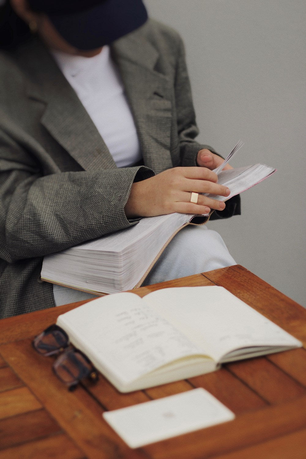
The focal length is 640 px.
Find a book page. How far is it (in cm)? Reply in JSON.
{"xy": [217, 320], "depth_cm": 88.7}
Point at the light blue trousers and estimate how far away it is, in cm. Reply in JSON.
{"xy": [173, 260], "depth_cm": 118.3}
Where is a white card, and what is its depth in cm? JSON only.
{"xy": [167, 417], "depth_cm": 74.7}
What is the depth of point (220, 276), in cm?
104.6
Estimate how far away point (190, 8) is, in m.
1.621
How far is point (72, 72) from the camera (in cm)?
138.2
